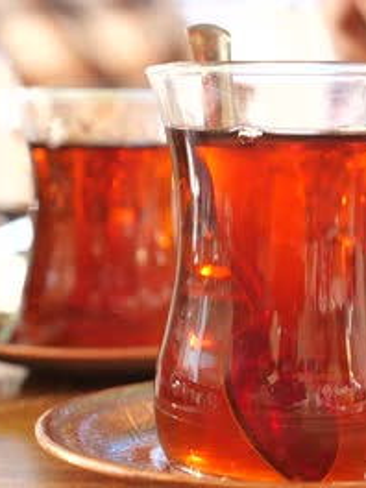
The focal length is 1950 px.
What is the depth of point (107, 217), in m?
0.537
